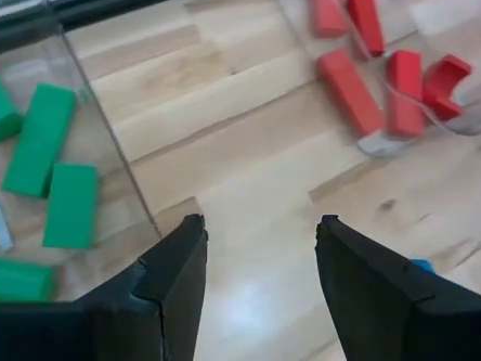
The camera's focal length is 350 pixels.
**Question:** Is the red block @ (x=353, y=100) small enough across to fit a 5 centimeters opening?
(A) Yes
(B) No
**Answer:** A

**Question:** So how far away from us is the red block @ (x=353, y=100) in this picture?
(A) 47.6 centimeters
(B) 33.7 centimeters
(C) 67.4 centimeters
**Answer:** B

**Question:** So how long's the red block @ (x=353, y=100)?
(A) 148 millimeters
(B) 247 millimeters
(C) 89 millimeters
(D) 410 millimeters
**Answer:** C

